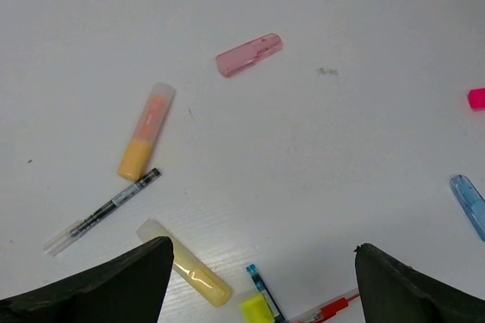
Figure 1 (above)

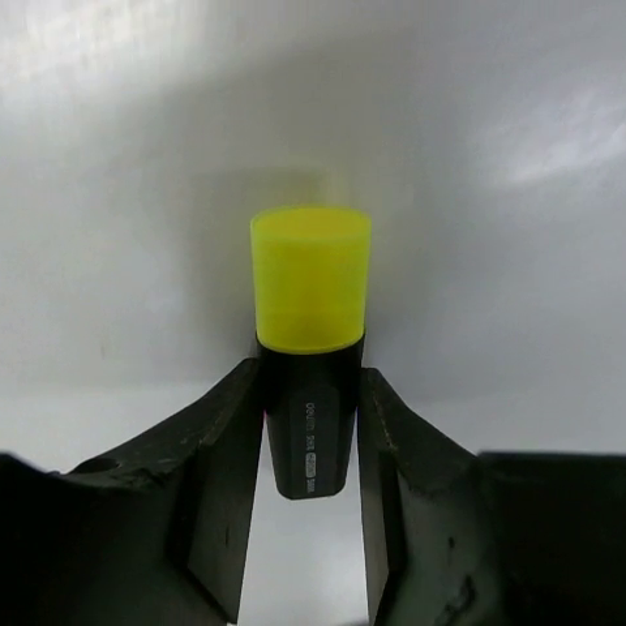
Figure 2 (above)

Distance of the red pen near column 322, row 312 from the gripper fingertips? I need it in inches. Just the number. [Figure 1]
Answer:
9.2
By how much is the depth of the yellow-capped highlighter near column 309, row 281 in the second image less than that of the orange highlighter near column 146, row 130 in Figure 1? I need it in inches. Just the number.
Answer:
10.0
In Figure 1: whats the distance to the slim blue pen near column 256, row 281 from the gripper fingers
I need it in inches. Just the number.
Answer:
8.5
